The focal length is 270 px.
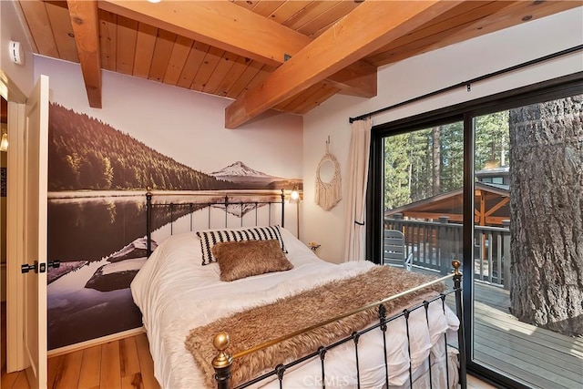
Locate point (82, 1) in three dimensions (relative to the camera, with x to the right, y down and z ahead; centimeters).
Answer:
(-100, -92, 128)

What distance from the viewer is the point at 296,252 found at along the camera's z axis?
279cm

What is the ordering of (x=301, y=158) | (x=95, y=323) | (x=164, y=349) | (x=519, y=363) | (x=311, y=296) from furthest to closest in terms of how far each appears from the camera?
(x=301, y=158)
(x=95, y=323)
(x=519, y=363)
(x=311, y=296)
(x=164, y=349)

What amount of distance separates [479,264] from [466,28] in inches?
69.2

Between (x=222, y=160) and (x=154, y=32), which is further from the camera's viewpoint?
(x=222, y=160)

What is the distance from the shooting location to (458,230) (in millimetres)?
2232

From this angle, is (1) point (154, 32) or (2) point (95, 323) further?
(2) point (95, 323)

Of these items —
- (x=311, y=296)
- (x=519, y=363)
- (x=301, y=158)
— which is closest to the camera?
(x=311, y=296)

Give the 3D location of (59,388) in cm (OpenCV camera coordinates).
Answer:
(-160, 134, 184)

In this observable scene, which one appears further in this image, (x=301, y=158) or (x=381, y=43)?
(x=301, y=158)

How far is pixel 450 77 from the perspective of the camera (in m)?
2.14

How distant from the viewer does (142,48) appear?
2.15m

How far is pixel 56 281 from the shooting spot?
7.33ft

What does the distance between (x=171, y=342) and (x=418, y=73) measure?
2705mm

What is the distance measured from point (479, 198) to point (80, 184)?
331 centimetres

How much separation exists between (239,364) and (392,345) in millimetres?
797

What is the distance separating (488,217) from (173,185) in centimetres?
282

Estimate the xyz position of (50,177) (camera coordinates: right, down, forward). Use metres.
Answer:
(-1.98, -0.14, 2.20)

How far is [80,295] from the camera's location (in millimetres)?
2328

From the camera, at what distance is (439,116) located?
2.24 meters

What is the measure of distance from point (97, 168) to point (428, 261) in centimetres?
315

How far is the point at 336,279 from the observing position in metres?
1.91

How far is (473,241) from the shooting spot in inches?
82.6
